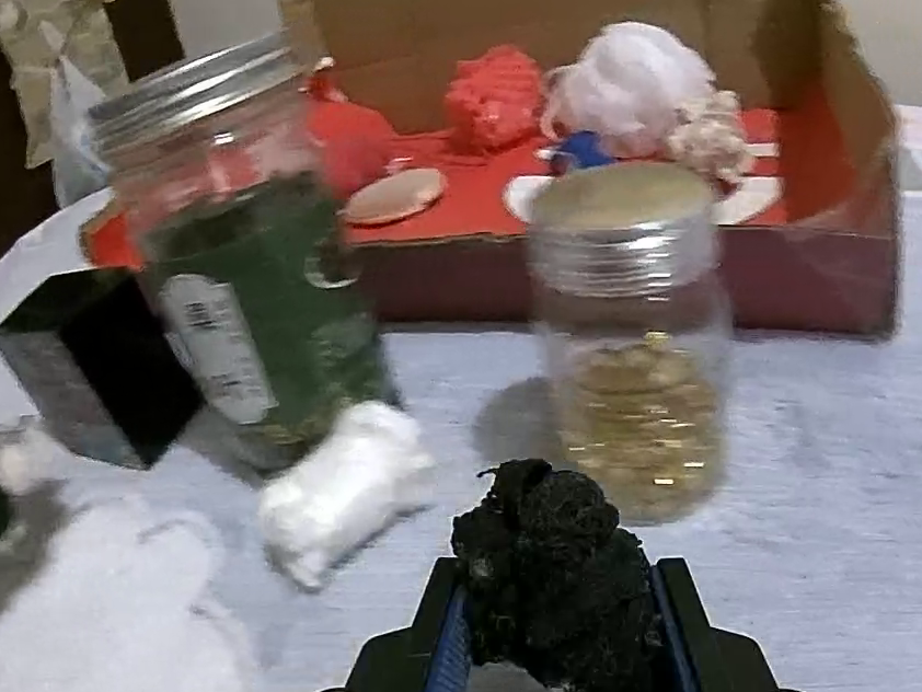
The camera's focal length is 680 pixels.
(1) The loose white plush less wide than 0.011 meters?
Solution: no
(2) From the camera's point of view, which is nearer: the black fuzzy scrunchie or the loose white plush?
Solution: Checking the black fuzzy scrunchie against the loose white plush, the one with less depth is the black fuzzy scrunchie.
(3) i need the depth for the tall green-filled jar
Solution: Looking through the camera, the tall green-filled jar is about 0.152 meters away.
